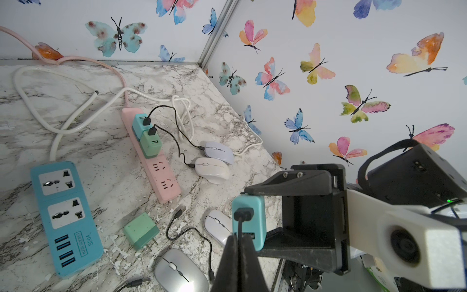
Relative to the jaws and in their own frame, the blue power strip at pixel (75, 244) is twenty-three centimetres to the left, thirteen centimetres down and nine centimetres forward.
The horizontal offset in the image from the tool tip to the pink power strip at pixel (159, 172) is seventeen centimetres to the left.
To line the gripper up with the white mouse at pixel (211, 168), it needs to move seven centimetres to the left.
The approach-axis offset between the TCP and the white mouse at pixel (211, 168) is thirty-two centimetres.
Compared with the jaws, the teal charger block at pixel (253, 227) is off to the right.
